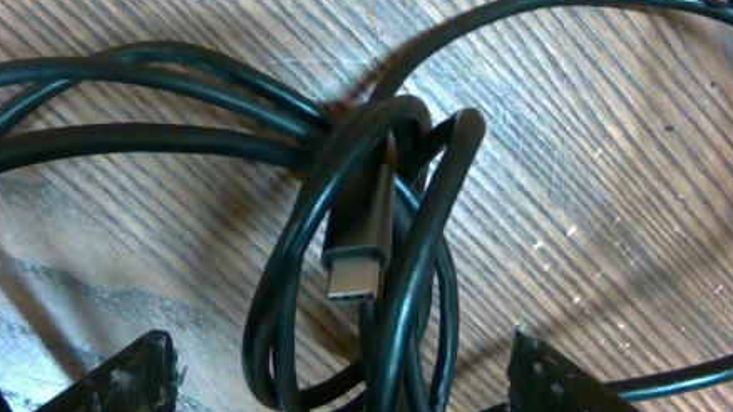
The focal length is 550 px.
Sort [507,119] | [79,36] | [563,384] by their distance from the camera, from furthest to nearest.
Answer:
[507,119]
[79,36]
[563,384]

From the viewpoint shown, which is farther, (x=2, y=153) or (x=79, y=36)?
(x=79, y=36)

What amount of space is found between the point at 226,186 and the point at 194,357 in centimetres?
4.3

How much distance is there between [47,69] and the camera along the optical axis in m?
0.111

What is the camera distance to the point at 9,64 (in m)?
0.110

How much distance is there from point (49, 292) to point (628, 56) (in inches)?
6.43

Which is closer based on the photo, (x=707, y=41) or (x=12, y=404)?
(x=12, y=404)

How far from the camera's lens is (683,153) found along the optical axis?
0.161 metres

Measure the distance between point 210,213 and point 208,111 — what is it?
0.081 feet

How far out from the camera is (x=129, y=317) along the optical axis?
131 millimetres

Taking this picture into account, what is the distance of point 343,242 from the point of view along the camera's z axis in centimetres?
9.1

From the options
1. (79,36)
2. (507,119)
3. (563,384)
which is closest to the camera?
(563,384)

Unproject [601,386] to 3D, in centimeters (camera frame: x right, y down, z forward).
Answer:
(3.2, 2.4, 7.6)

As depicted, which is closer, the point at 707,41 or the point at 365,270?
the point at 365,270

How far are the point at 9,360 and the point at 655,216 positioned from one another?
174mm

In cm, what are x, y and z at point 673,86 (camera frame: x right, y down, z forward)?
(8.9, -3.5, 15.7)

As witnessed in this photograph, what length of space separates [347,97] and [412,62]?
0.74 inches

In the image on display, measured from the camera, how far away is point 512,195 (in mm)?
150

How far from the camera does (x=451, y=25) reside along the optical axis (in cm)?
13.9

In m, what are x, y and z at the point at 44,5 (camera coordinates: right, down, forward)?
(-0.073, -0.046, 0.118)

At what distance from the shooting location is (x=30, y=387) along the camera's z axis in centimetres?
12.8

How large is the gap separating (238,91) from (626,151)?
0.359 feet

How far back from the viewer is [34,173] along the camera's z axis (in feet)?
0.401
